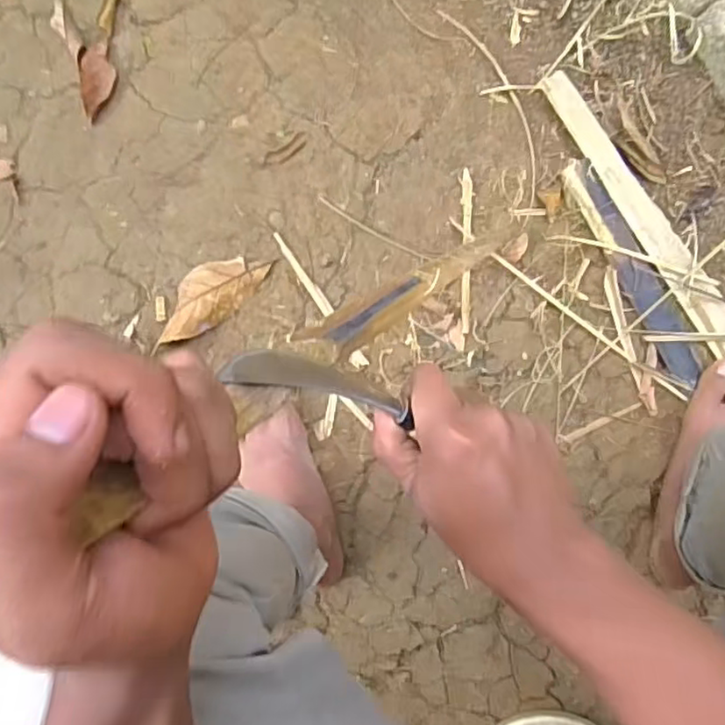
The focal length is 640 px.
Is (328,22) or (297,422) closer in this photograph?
(297,422)

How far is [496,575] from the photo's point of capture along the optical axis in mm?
310

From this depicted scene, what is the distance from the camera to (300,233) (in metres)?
0.808

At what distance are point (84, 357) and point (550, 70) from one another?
767 mm

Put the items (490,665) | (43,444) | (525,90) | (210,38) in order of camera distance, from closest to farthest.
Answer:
1. (43,444)
2. (490,665)
3. (525,90)
4. (210,38)

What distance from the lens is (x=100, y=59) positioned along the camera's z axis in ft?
2.953

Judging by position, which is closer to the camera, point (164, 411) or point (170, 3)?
point (164, 411)

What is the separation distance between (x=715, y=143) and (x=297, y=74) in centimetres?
52.4

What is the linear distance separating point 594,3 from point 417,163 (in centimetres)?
28.7

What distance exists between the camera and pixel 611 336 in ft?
2.278

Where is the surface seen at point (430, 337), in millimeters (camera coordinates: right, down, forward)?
(85, -27, 738)

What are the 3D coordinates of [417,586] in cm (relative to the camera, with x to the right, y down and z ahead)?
(6.7, 25.5, 70.8)

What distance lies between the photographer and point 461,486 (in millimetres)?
307

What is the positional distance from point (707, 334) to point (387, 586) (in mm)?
456

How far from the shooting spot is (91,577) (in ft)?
0.525

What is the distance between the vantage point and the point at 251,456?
738 millimetres

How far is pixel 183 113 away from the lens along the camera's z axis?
2.829 ft

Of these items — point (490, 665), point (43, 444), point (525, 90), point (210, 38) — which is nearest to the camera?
point (43, 444)

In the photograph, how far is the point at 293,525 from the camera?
52.3 centimetres

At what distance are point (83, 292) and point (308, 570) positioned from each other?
52.2cm

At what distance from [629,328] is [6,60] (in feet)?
2.944

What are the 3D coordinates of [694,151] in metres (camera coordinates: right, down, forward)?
(0.388, -0.243, 0.706)
